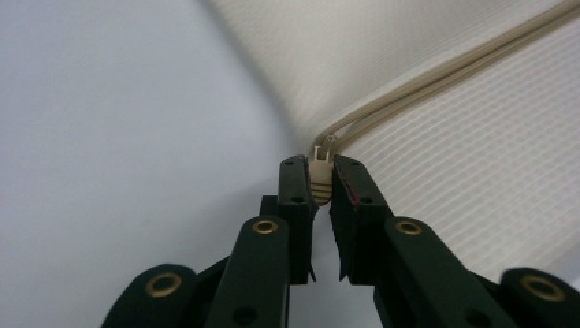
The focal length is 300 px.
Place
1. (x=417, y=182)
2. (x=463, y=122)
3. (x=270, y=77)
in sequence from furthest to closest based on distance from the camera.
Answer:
(x=270, y=77)
(x=463, y=122)
(x=417, y=182)

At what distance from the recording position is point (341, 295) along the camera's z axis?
0.362 ft

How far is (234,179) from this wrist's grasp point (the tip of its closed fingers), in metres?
0.039

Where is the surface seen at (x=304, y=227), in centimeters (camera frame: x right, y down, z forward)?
(0.4, 1.6, 7.6)

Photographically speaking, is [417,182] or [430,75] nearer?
[417,182]

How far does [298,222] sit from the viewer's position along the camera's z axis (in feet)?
0.249

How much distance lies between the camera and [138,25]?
177mm

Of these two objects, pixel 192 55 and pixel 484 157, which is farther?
pixel 192 55

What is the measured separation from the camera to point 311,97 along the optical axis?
14.2cm

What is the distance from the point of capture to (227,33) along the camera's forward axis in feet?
0.582

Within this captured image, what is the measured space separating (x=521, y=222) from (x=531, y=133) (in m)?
0.041

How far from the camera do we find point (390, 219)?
0.235ft

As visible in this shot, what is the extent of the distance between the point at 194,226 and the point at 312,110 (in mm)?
70

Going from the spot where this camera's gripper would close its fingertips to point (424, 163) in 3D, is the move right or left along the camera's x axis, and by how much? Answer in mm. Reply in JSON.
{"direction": "right", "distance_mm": 40}

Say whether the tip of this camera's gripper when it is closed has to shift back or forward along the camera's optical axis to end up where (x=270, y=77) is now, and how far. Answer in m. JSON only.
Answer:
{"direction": "forward", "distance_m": 0.049}

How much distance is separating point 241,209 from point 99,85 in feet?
0.331

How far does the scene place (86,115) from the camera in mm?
140

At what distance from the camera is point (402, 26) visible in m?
0.183

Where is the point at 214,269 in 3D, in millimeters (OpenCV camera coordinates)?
(-17, 24, 67)

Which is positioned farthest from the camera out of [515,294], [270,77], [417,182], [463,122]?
[270,77]

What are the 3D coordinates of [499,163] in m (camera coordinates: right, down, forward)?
(0.082, 0.000, 0.113)

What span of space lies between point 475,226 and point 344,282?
5.0 centimetres

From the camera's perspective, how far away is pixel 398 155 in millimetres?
112

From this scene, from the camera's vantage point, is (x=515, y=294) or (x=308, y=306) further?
(x=308, y=306)

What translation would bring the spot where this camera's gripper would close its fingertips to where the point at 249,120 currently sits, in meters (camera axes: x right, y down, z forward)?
(-0.030, -0.028, 0.035)

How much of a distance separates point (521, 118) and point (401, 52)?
6.8cm

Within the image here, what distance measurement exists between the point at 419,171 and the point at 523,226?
0.046m
